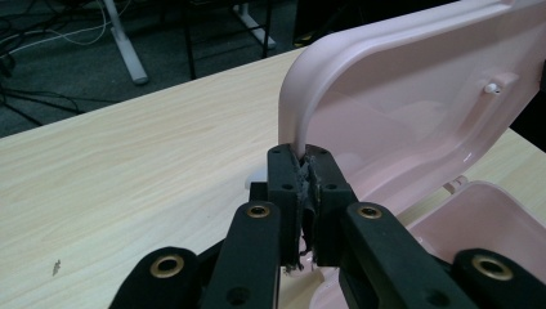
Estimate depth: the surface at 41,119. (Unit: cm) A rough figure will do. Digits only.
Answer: 122
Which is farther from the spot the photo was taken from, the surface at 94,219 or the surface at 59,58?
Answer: surface at 59,58
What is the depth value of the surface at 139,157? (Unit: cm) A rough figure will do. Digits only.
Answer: 39
